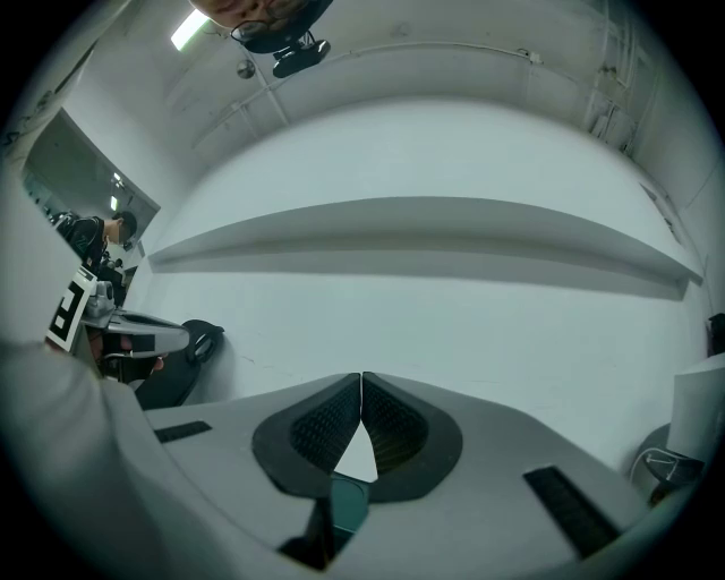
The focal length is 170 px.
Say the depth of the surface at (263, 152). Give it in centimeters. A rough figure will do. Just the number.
104
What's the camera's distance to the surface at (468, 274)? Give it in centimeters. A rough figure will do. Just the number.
46
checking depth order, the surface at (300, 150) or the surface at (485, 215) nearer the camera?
surface at (485, 215)
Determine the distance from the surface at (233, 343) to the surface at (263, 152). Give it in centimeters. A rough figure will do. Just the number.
141
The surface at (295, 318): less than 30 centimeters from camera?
No.
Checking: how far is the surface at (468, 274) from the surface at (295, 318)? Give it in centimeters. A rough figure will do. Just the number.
56
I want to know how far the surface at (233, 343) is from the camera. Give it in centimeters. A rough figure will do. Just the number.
56
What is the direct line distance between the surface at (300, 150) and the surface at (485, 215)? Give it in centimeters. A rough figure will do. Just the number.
98
